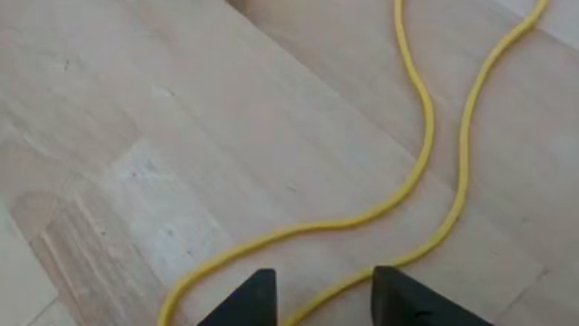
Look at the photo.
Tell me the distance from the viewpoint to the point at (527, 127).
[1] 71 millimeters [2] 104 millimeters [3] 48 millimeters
2
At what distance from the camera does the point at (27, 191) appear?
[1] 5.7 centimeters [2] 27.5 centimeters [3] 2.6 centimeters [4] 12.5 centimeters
4
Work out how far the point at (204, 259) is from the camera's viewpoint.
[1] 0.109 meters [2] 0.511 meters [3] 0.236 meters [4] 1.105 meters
1
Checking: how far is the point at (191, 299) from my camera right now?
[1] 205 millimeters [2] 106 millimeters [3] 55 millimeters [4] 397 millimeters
2
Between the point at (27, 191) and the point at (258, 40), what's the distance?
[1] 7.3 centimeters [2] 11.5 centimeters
1
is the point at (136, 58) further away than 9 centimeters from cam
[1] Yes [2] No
1
